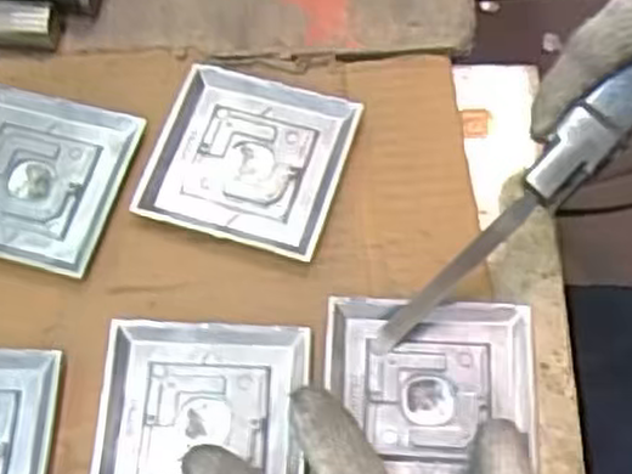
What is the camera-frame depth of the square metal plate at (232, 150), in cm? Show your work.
Edge pixels: (160, 134), (338, 184)
True span across the view ≈ 9.2 cm
Span in pixels = √((338 − 160)² + (184 − 134)²) = 185 px
Focal length ≈ 880 px
Distance = focal length × true span ÷ span in pixels = 880 × 9.2 ÷ 185 = 43.8 cm
